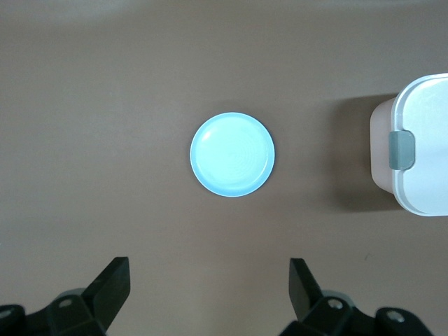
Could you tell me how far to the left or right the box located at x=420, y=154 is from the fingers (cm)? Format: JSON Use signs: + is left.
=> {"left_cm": -33.3}
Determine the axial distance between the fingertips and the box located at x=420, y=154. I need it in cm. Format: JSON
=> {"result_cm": 29.0}
